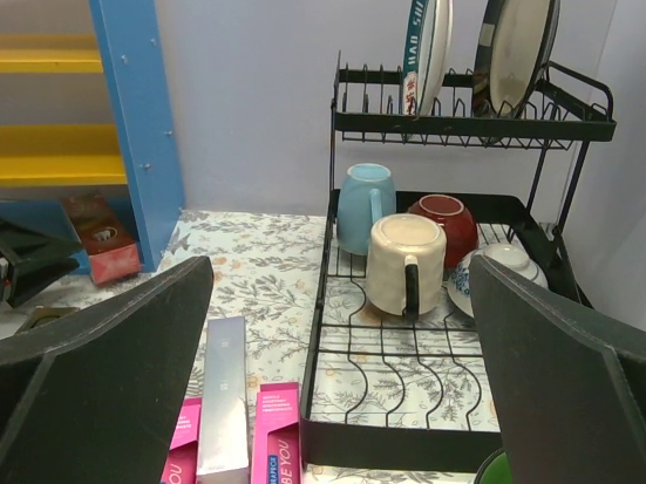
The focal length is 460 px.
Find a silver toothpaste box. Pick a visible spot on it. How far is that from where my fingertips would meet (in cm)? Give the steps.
Where the fingertips would meet: pixel (338, 267), depth ≈ 14.9 cm
Silver toothpaste box: pixel (223, 422), depth ≈ 37.1 cm
Forward = object depth - fingertip depth = 37.1 - 14.9 = 22.2 cm
Right of the fingertips ≈ -9.5 cm
Down from the fingertips ≈ 15.5 cm
Straight-line distance = √(forward² + right² + down²) = √(22.2² + (-9.5)² + 15.5²) = 28.7 cm
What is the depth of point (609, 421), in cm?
7.1
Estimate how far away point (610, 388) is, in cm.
7.0
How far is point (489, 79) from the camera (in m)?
0.547
